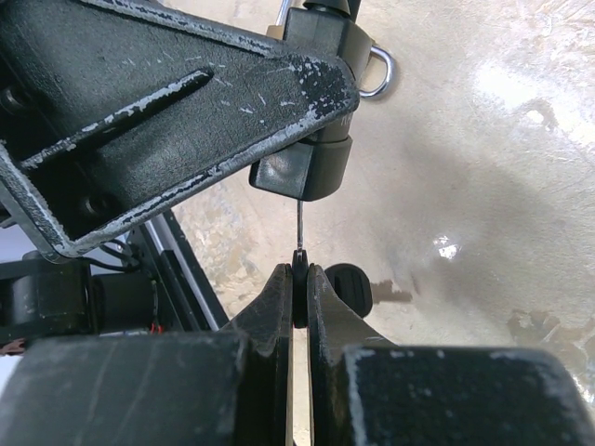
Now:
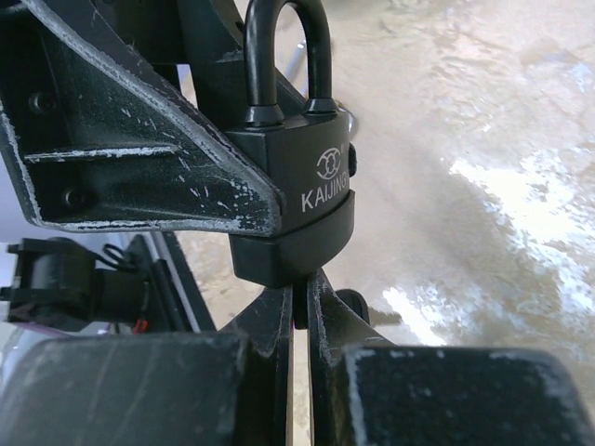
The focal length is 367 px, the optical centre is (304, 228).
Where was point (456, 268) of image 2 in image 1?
[576, 299]
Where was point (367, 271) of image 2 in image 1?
[430, 290]
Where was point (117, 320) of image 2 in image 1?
[129, 329]
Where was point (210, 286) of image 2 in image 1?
[226, 289]
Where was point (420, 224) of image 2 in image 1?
[511, 227]
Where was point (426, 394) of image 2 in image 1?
on the gripper
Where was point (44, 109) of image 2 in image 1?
moved
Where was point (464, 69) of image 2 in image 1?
out of view
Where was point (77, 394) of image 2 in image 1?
on the gripper
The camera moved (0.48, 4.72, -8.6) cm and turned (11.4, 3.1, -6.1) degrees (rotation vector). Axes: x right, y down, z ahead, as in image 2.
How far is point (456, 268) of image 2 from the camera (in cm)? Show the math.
In image 1: (576, 299)
Lens distortion: small
With the camera's turn undone = (576, 299) rotated by (-11.4, -3.1, 6.1) degrees = (550, 404)
Disparity in y = 404 - 268 = 136 px
Pixels from centre = 404 - 228 = 176 px
Depth = (focal length * move down - pixels from centre * move ahead) / disparity = (367 * 4.72 - 176 * (-8.6)) / 136 = (1732.24 - (-1513.6)) / 136 = 3245.84 / 136 = 23.9 cm
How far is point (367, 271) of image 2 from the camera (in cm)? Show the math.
In image 1: (430, 290)
Lens distortion: small
With the camera's turn undone = (430, 290) rotated by (-11.4, -3.1, 6.1) degrees = (403, 380)
Disparity in y = 380 - 271 = 109 px
Pixels from centre = 380 - 228 = 152 px
Depth = (focal length * move down - pixels from centre * move ahead) / disparity = (367 * 4.72 - 152 * (-8.6)) / 109 = (1732.24 - (-1307.2)) / 109 = 3039.44 / 109 = 27.9 cm
